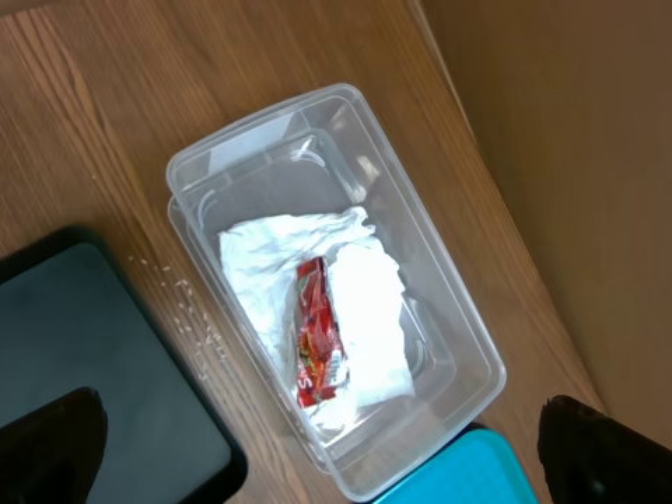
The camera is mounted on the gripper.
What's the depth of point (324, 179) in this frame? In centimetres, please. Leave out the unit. 49
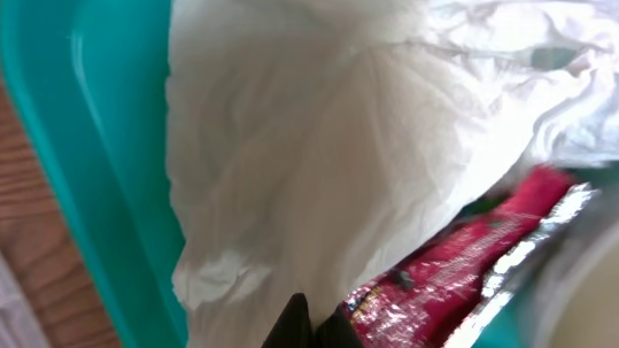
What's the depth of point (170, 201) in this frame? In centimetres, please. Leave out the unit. 15
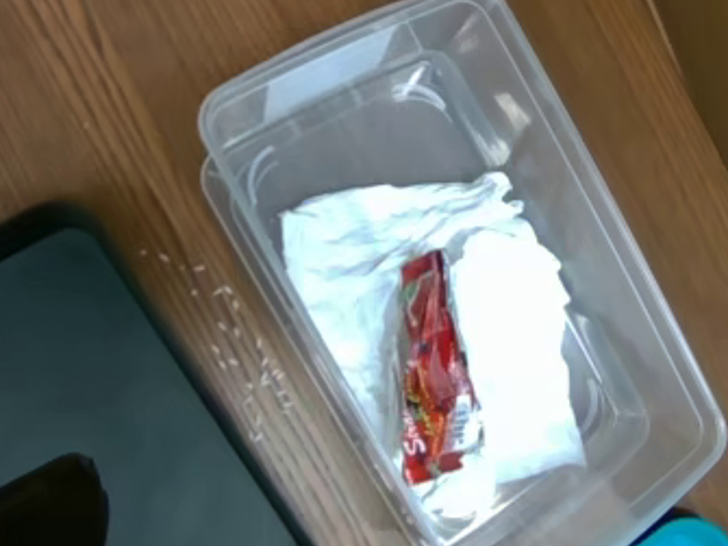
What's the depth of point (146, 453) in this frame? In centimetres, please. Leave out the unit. 43
